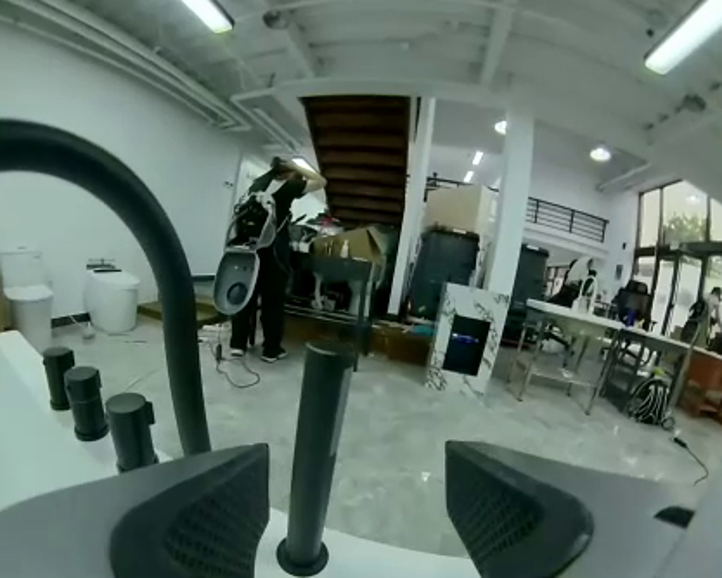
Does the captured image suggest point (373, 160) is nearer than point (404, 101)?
No

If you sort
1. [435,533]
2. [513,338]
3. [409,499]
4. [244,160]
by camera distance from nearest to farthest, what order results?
[435,533] → [409,499] → [513,338] → [244,160]

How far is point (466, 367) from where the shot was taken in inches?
70.57

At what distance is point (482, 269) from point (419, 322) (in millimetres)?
835

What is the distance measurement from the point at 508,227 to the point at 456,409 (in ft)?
5.174

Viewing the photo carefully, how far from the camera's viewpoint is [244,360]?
179.8cm

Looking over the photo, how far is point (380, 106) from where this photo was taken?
274.0cm

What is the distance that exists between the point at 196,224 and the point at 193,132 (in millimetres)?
1203

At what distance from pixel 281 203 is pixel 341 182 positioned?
7.831 ft

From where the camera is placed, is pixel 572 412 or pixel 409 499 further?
pixel 572 412

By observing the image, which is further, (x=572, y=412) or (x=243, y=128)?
(x=243, y=128)

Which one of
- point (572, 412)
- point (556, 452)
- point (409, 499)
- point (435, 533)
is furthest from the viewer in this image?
point (572, 412)

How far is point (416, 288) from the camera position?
255.7 centimetres

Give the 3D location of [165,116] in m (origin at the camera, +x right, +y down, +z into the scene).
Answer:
(-2.203, -2.038, 2.343)

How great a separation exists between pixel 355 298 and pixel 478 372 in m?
1.329

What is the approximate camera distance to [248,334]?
1.891 meters

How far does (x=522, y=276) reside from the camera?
2.327 m

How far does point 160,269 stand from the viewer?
13.6 cm

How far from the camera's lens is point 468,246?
2.423 meters

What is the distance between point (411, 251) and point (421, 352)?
107.3 centimetres

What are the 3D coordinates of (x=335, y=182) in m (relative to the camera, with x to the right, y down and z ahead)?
(-0.393, -1.637, 3.901)

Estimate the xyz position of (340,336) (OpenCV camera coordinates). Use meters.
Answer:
(-0.199, 0.453, 2.448)

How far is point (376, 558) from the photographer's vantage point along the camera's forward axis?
16.0 cm
